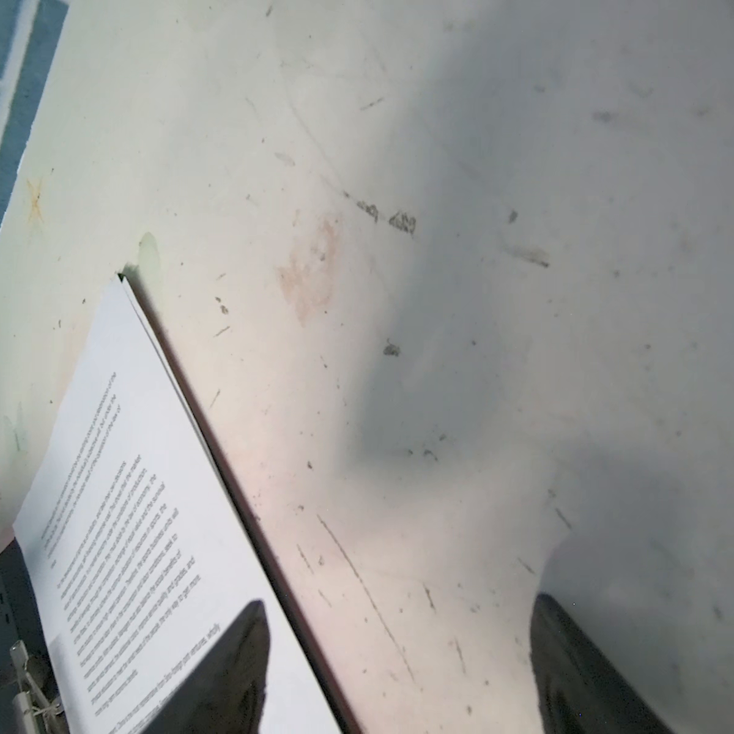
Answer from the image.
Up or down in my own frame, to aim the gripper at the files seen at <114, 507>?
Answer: down
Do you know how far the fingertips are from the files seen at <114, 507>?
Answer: ~175 mm
